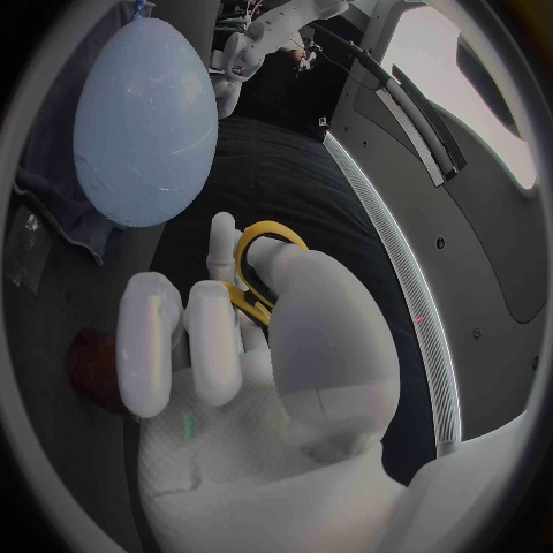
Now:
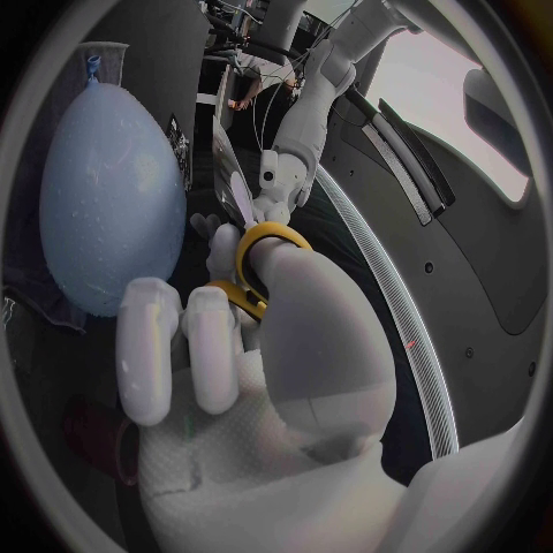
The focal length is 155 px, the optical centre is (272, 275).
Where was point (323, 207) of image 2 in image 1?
[333, 177]
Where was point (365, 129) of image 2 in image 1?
[379, 93]
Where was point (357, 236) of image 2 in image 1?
[369, 208]
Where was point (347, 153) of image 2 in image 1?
[359, 124]
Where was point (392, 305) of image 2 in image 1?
[402, 278]
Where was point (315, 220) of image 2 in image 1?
[326, 189]
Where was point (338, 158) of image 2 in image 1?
[350, 129]
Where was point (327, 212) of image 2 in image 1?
[338, 182]
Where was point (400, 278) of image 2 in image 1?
[411, 251]
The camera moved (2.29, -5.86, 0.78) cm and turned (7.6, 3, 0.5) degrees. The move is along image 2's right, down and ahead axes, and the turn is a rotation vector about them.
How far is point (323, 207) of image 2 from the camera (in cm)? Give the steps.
Match in image 1: (333, 177)
Lens distortion: too large to triangulate
Depth by eye ≈ 186.0 cm
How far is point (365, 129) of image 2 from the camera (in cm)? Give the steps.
Match in image 1: (379, 93)
Lens distortion: too large to triangulate
Depth by eye ≈ 41.2 cm
